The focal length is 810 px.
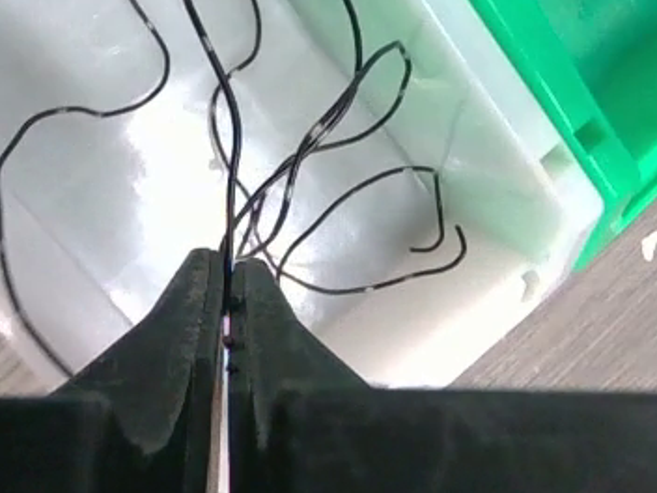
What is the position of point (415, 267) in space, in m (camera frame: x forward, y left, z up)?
(0.264, -0.027, -0.006)

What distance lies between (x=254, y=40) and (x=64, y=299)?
110mm

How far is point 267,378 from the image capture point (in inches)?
3.50

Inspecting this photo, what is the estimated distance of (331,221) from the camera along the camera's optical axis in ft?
0.84

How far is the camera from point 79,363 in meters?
0.16

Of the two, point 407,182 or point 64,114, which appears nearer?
point 64,114

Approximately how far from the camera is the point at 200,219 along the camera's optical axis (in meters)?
0.24

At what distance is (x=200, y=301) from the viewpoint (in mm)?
116

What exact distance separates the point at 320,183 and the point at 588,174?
0.09 m

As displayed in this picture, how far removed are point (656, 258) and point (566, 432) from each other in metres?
0.29

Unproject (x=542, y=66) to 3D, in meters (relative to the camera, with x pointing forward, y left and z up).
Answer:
(0.180, -0.046, 0.040)

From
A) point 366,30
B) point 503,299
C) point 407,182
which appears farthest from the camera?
point 407,182

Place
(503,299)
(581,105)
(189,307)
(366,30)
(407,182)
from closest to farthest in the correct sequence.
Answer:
(189,307) → (581,105) → (366,30) → (503,299) → (407,182)

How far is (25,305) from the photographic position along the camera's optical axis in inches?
6.11

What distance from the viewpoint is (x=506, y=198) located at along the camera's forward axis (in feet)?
0.72

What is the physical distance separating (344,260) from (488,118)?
8.4 cm

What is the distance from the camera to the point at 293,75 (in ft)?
0.79

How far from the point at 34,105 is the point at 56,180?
0.073 ft

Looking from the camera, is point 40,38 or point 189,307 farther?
point 40,38

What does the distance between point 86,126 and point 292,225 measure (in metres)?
0.07

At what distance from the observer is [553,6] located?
0.868 ft

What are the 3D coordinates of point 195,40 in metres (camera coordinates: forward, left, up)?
(0.230, 0.039, 0.061)

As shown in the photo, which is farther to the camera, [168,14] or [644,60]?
[644,60]
